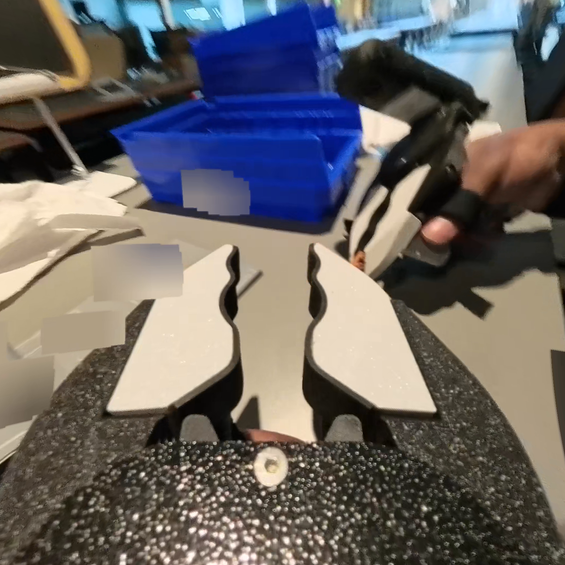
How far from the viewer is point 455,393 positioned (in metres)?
0.07

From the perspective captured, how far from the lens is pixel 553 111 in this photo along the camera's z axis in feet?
2.13

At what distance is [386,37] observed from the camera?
12.333 ft

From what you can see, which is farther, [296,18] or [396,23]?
[396,23]

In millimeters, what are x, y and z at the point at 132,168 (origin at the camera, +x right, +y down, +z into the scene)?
(-302, -230, 556)

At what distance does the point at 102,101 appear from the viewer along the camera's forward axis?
147.9 cm

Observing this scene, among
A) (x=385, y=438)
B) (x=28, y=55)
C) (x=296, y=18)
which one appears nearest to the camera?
(x=385, y=438)

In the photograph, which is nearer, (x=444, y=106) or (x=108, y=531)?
(x=108, y=531)

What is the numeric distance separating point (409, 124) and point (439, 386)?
0.26 meters

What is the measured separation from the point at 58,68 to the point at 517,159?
62.6cm

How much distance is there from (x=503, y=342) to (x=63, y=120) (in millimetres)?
1961

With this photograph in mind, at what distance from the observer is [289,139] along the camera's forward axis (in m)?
0.28

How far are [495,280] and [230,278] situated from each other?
259 mm

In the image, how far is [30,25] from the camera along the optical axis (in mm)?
399

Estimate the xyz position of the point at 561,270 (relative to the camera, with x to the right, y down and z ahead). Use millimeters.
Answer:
(338, -15, 355)

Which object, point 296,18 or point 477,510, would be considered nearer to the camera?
point 477,510

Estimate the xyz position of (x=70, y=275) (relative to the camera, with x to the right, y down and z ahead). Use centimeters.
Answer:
(-23.3, -0.8, 30.7)

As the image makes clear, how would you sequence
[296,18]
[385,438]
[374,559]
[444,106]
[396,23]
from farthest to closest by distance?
[396,23], [296,18], [444,106], [385,438], [374,559]

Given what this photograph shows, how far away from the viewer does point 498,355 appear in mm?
205

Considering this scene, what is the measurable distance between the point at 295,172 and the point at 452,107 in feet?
0.49

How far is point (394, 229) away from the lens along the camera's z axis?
0.667ft

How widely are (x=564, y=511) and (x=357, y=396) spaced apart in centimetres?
16.1

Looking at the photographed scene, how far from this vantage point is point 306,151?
286 mm
